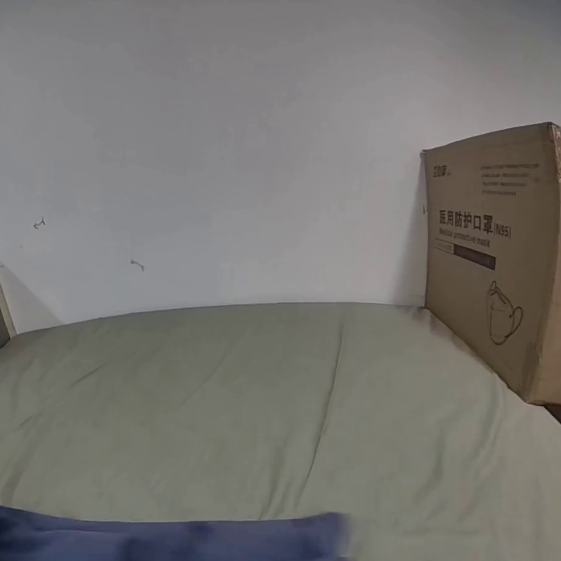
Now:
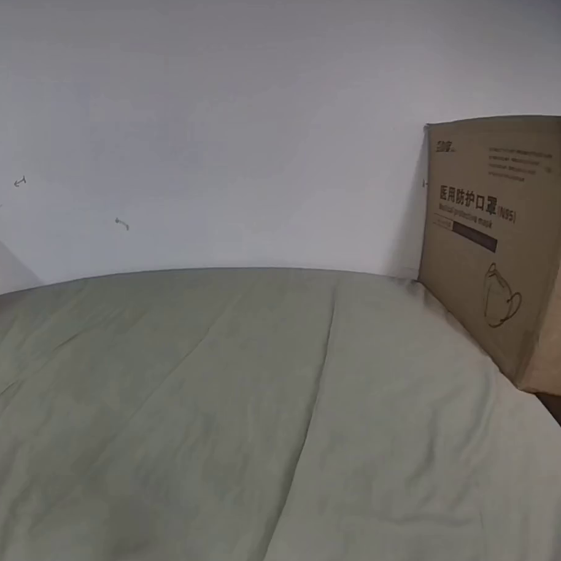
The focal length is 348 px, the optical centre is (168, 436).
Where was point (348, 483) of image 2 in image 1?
[357, 500]
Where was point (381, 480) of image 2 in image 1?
[390, 496]
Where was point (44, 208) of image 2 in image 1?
[62, 250]
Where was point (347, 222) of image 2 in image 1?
[352, 254]
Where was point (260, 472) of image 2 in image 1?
[271, 493]
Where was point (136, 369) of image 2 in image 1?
[152, 400]
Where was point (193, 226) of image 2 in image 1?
[204, 265]
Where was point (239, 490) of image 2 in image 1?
[250, 509]
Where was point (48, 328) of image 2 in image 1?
[67, 364]
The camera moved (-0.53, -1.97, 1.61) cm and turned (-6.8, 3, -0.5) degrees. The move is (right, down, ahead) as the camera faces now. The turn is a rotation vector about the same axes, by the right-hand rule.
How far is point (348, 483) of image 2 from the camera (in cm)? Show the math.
Match in image 1: (357, 500)
Lens distortion: too large to triangulate
Depth by eye ≈ 33.0 cm
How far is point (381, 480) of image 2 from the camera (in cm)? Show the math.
Match in image 1: (390, 496)
Lens distortion: too large to triangulate
Depth by eye ≈ 32.5 cm
